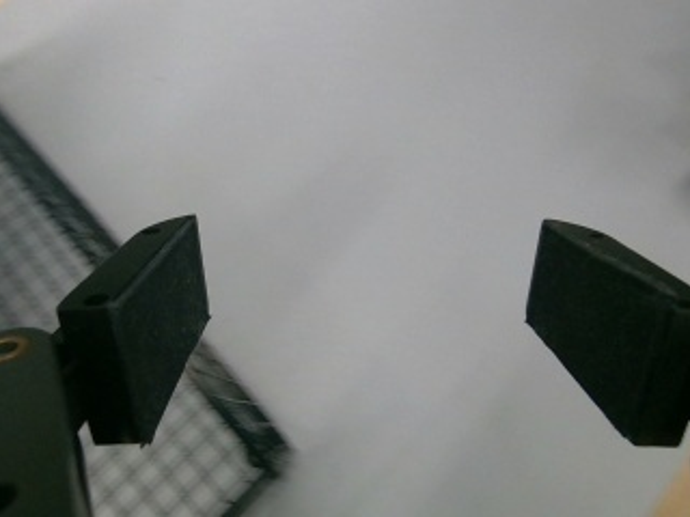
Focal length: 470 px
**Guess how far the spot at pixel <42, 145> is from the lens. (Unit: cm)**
28.2 cm.

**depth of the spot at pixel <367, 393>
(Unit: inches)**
9.6 in.

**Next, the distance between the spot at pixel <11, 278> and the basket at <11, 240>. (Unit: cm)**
2.3 cm.

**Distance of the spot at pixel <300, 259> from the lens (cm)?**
26.6 cm.

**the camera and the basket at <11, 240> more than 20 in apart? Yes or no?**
No.

